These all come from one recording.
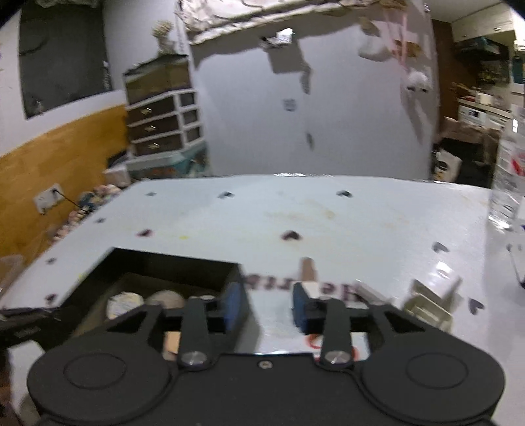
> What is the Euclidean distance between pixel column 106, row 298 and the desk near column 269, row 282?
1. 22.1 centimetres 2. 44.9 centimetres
1
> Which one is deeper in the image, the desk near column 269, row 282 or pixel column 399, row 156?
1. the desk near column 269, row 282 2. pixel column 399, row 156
2
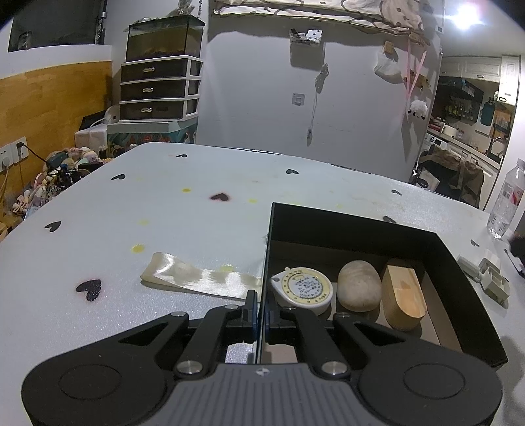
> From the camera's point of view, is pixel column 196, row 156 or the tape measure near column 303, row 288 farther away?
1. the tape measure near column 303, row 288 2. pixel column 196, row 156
2
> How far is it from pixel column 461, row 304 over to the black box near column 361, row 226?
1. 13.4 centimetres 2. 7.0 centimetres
1
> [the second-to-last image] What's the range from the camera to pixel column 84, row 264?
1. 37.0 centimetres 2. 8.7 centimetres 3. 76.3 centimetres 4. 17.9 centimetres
1
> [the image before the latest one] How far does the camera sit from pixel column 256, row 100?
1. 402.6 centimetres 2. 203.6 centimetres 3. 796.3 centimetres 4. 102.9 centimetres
4
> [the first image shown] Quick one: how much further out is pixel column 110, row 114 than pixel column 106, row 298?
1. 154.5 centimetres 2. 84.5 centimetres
2
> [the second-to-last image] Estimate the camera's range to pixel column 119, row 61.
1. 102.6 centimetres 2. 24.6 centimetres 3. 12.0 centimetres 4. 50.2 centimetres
1
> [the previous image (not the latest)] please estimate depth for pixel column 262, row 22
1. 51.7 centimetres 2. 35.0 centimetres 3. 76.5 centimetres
3
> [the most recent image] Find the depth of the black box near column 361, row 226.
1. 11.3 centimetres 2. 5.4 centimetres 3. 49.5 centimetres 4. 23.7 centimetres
4
